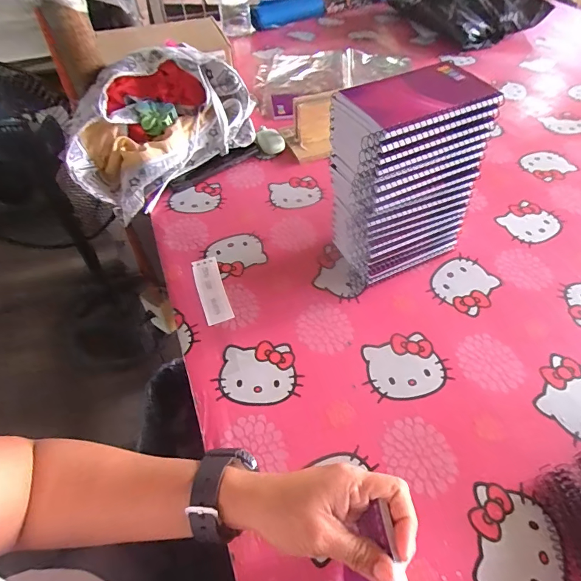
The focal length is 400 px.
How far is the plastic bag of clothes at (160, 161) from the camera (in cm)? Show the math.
Edges: (71, 178), (234, 68)
True size ≈ 31.0 cm
Size in the image = √((234 − 71)² + (178 − 68)²) = 197 px
Depth = focal length × true size ÷ size in the image = 400 × 31.0 ÷ 197 = 62.9 cm
